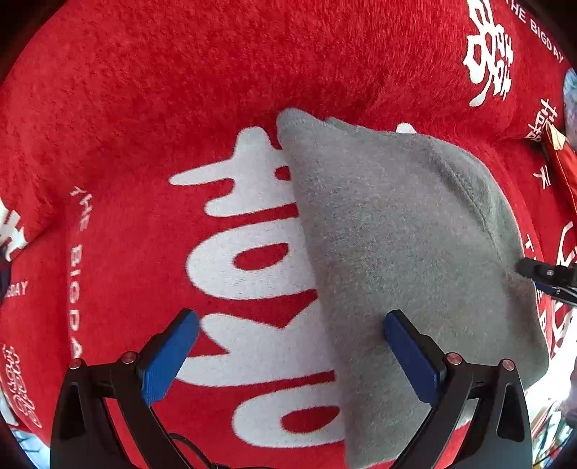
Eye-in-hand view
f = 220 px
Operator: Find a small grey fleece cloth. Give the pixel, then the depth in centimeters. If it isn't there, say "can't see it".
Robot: (x=396, y=235), 14.1 cm
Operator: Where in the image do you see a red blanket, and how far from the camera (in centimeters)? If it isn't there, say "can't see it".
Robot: (x=144, y=108), 14.3 cm
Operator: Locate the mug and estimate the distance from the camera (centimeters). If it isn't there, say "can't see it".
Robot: can't see it
